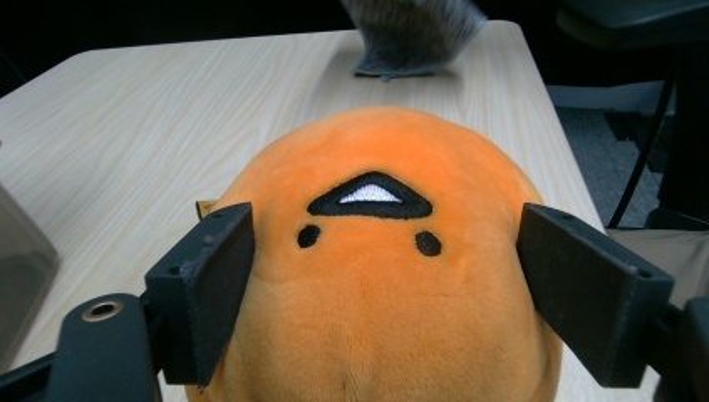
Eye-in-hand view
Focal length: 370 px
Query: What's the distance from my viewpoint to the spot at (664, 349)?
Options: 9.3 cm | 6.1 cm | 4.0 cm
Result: 6.1 cm
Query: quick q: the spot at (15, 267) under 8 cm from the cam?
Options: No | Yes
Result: No
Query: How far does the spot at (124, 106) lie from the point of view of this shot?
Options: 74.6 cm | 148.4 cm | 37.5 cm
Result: 37.5 cm
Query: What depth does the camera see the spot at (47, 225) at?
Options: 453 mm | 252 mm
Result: 252 mm
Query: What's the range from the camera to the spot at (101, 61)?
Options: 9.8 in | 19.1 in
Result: 19.1 in
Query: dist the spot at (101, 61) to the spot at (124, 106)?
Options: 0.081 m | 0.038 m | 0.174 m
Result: 0.174 m
